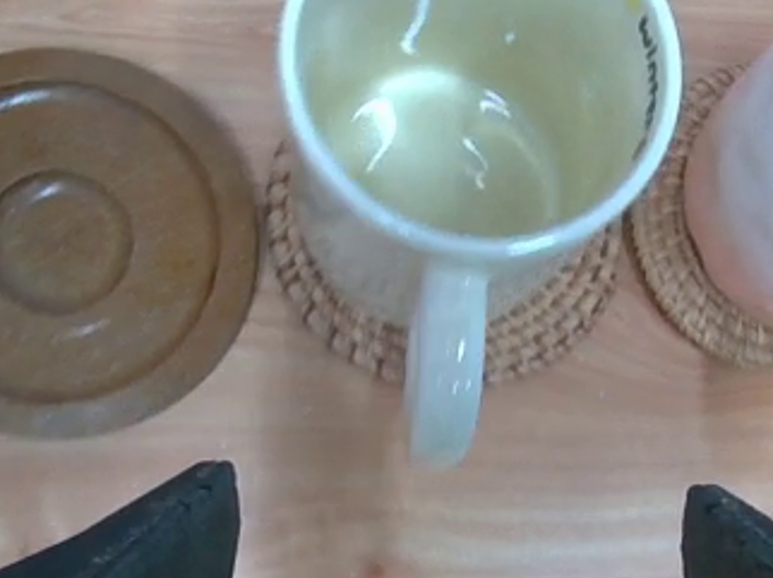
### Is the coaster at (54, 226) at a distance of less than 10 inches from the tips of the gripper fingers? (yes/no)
yes

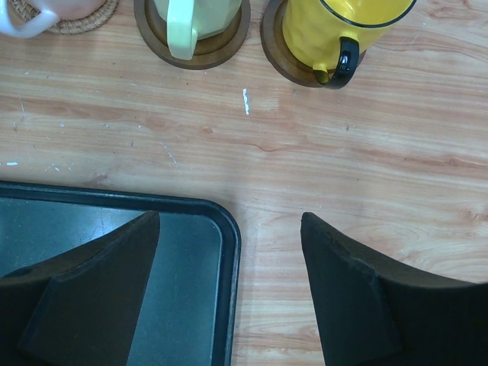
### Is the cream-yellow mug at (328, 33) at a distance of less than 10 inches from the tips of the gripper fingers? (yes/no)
yes

